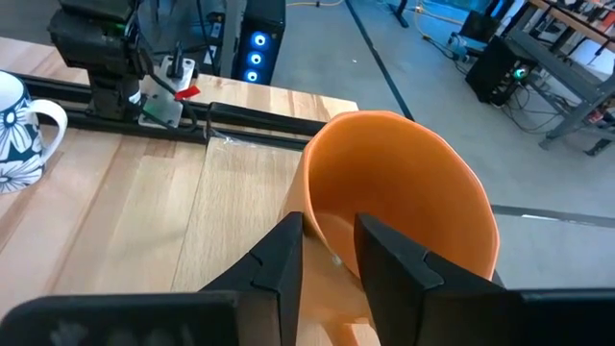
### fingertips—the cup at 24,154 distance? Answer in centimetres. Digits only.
35.8

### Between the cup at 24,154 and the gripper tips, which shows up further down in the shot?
the gripper tips

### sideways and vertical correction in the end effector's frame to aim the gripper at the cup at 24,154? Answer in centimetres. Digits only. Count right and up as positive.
[-29.4, -3.8]

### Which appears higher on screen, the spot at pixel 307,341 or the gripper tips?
the gripper tips

